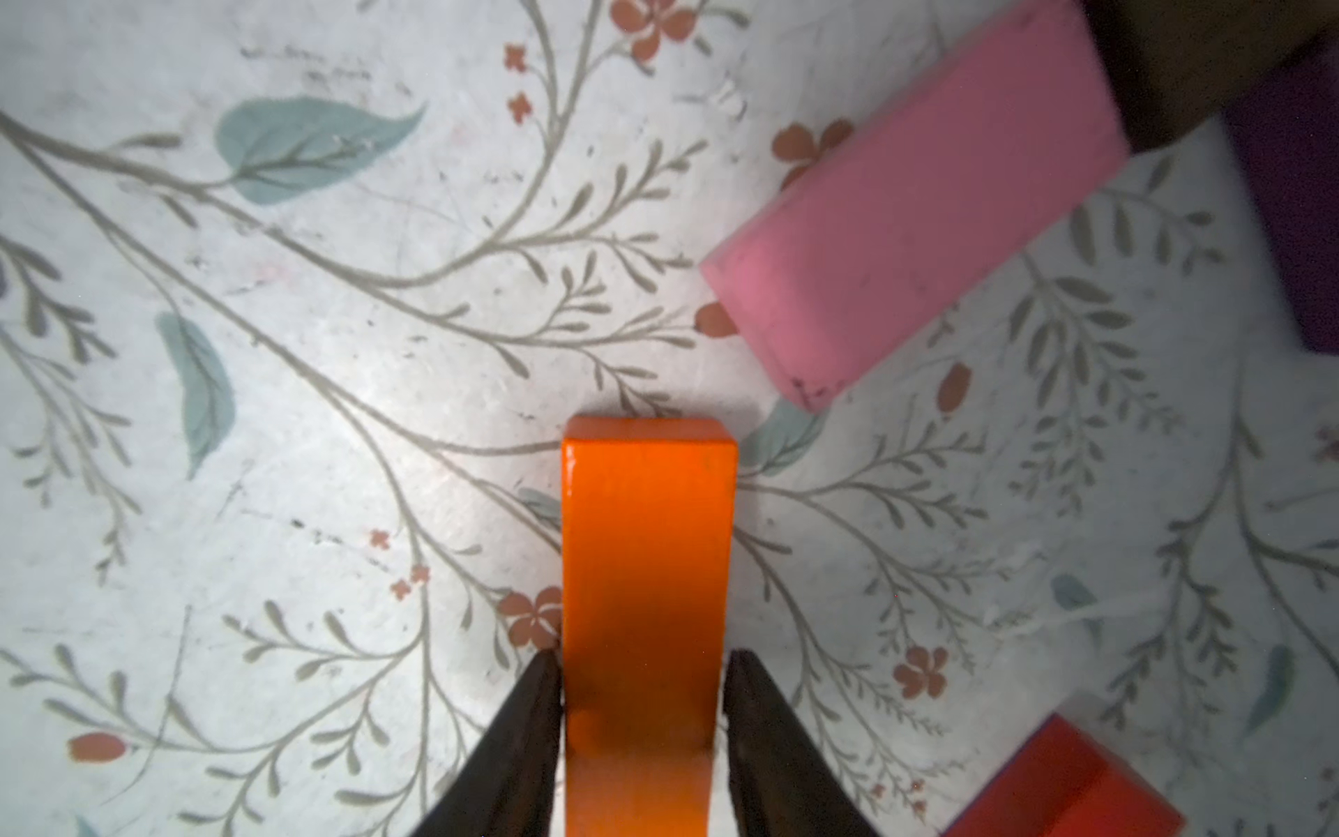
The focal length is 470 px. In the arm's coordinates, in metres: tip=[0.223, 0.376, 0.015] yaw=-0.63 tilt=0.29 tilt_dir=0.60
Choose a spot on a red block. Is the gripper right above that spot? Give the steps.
Red block: at (1063, 782)
Where the gripper would land: (652, 677)
Offset right in the picture ~ 0.095 m
Offset up in the picture ~ -0.031 m
Picture right, in the arm's axes = (cos(yaw), sin(yaw)) = (cos(-0.63), sin(-0.63)) = (0.808, -0.589)
Picture up, in the arm's axes = (-sin(yaw), cos(yaw)) = (0.589, 0.808)
Move = offset right * picture right + offset up * picture up = 0.095 * (0.808, -0.589) + (-0.031) * (0.589, 0.808) = (0.059, -0.081) m
Goal = tip + move = (0.223, 0.376) + (0.059, -0.081) = (0.282, 0.295) m
Length of the move = sqrt(0.059**2 + (-0.081)**2) = 0.100 m
Lined up (within 0.02 m)? 0.100 >= 0.02, so no
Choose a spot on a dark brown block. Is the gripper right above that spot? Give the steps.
Dark brown block: at (1197, 58)
Where the gripper would land: (652, 677)
Offset right in the picture ~ 0.080 m
Offset up in the picture ~ 0.103 m
Picture right, in the arm's axes = (cos(yaw), sin(yaw)) = (cos(-0.63), sin(-0.63)) = (0.808, -0.589)
Picture up, in the arm's axes = (-sin(yaw), cos(yaw)) = (0.589, 0.808)
Move = offset right * picture right + offset up * picture up = 0.080 * (0.808, -0.589) + 0.103 * (0.589, 0.808) = (0.125, 0.036) m
Goal = tip + move = (0.223, 0.376) + (0.125, 0.036) = (0.348, 0.412) m
Length of the move = sqrt(0.125**2 + 0.036**2) = 0.130 m
Lined up (within 0.02 m)? 0.130 >= 0.02, so no
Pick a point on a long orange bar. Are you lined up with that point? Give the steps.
Long orange bar: at (647, 545)
Where the gripper would land: (652, 677)
Offset right in the picture ~ -0.002 m
Offset up in the picture ~ 0.032 m
Picture right, in the arm's axes = (cos(yaw), sin(yaw)) = (cos(-0.63), sin(-0.63)) = (0.808, -0.589)
Picture up, in the arm's axes = (-sin(yaw), cos(yaw)) = (0.589, 0.808)
Move = offset right * picture right + offset up * picture up = -0.002 * (0.808, -0.589) + 0.032 * (0.589, 0.808) = (0.017, 0.027) m
Goal = tip + move = (0.223, 0.376) + (0.017, 0.027) = (0.240, 0.403) m
Length of the move = sqrt(0.017**2 + 0.027**2) = 0.032 m
Lined up (within 0.02 m)? 0.032 >= 0.02, so no
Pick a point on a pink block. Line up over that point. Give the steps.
Pink block: at (920, 201)
Where the gripper would land: (652, 677)
Offset right in the picture ~ 0.039 m
Offset up in the picture ~ 0.083 m
Picture right, in the arm's axes = (cos(yaw), sin(yaw)) = (cos(-0.63), sin(-0.63)) = (0.808, -0.589)
Picture up, in the arm's axes = (-sin(yaw), cos(yaw)) = (0.589, 0.808)
Move = offset right * picture right + offset up * picture up = 0.039 * (0.808, -0.589) + 0.083 * (0.589, 0.808) = (0.080, 0.044) m
Goal = tip + move = (0.223, 0.376) + (0.080, 0.044) = (0.303, 0.420) m
Length of the move = sqrt(0.080**2 + 0.044**2) = 0.091 m
Already lined up (within 0.02 m)? 0.091 >= 0.02, so no
